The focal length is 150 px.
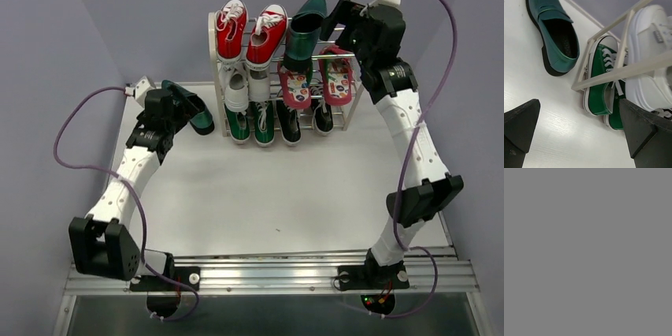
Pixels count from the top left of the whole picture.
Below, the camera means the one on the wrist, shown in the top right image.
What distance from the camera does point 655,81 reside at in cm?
23.0

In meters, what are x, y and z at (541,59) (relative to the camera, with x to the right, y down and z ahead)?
(-0.128, -0.067, 0.397)

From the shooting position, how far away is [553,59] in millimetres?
350

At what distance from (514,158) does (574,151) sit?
1.108ft

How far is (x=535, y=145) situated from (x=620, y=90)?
251 millimetres

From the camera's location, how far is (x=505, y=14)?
14.46 inches

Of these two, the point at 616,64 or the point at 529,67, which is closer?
the point at 616,64

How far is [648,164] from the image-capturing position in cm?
8.6

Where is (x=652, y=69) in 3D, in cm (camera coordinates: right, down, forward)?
(9.7, -2.2, 22.2)

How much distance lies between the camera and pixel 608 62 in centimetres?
39.6

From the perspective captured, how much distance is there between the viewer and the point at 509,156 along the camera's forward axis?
0.090 meters

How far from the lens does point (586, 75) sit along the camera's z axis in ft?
1.423

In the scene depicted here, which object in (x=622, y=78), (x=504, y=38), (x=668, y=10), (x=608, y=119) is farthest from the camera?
(x=668, y=10)

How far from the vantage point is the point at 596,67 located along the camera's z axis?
1.347 ft

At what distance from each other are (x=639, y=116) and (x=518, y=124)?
3.32 inches

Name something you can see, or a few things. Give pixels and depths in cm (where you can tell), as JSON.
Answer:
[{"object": "dark teal-green glossy loafer", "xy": [555, 39]}, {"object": "cream-white rod shoe shelf", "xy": [591, 82], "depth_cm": 34.8}]

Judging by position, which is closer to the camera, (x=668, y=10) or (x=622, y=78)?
(x=622, y=78)

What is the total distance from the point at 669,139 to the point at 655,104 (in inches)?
7.58
